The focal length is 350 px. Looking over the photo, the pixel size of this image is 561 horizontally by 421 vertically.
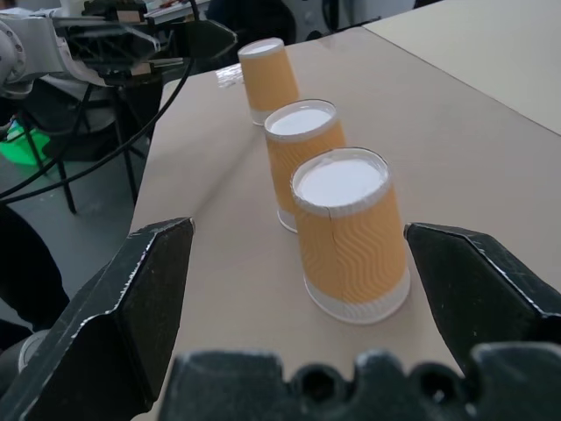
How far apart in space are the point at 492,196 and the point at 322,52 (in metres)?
0.454

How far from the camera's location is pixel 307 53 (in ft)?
2.057

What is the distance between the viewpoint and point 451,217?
25.3 centimetres

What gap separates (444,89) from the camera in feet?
1.350

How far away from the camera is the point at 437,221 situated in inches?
10.02

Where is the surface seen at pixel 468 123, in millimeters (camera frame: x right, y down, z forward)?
(191, -86, 343)

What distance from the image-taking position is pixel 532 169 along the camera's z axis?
0.273m

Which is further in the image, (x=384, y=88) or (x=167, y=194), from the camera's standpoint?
(x=384, y=88)

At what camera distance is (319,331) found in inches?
8.33

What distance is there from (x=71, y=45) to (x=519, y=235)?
31.3 cm

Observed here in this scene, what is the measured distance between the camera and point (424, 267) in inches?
3.71

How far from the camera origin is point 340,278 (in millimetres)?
191

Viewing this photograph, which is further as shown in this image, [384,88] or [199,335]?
[384,88]

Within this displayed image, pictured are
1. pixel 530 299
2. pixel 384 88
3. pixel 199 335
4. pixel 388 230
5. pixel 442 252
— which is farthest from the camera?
pixel 384 88

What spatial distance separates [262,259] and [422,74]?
0.353 meters

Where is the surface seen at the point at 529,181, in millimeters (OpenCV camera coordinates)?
(194, -22, 265)

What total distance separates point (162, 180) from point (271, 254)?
0.192 m

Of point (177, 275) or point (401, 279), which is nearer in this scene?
point (177, 275)

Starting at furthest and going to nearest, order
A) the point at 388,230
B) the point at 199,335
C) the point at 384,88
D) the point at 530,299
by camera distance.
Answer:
the point at 384,88
the point at 199,335
the point at 388,230
the point at 530,299

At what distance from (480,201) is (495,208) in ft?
0.038

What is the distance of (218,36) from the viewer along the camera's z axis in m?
0.266

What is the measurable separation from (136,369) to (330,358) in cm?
15.5

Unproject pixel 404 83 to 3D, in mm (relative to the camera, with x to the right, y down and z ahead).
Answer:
(165, -162, 447)
